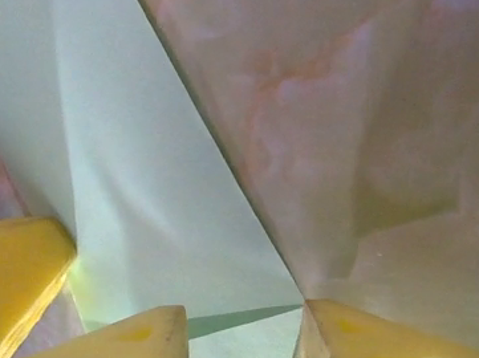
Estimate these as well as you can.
Exercise: find the lateral displacement from the fingertips to the slim pale green paper plane at column 69, row 82. I need it in mm. Number only. Count right as positive. -43
how much further does the gripper need to advance to be level with the slim pale green paper plane at column 69, row 82
I need it in mm. Number only. 52
